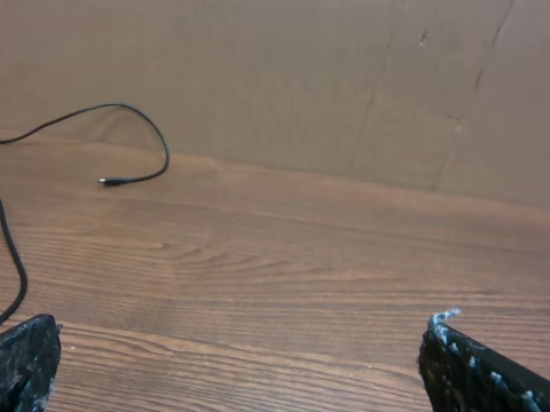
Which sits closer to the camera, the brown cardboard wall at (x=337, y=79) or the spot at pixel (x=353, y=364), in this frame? spot at pixel (x=353, y=364)
